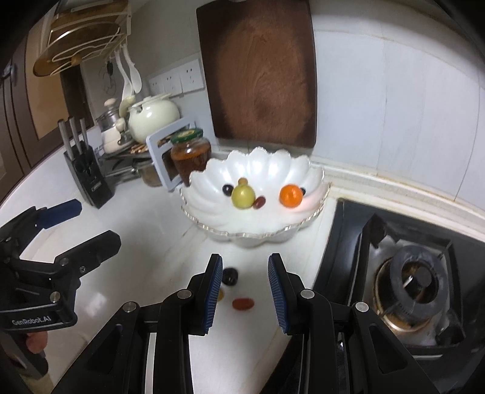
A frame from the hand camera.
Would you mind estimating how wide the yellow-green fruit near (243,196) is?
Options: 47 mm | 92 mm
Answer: 47 mm
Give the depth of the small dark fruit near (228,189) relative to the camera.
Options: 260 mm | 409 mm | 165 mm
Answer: 409 mm
